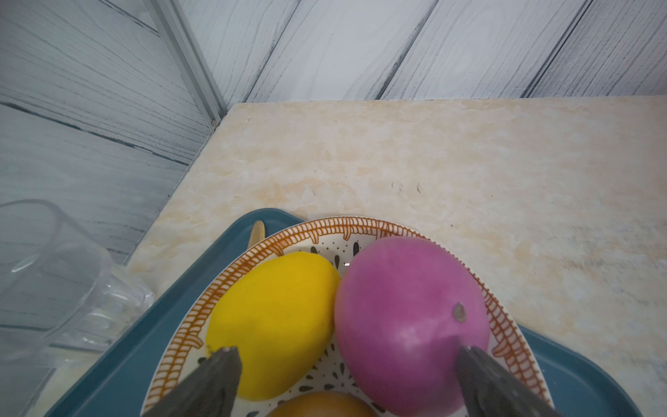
Prompt: Verify: TCP axis passes within 1.7 centimeters of the plate at (288, 238).
Response: no

Prompt: gripper pushed 20 centimeters where it points... still short of the plate at (288, 238)?
Response: no

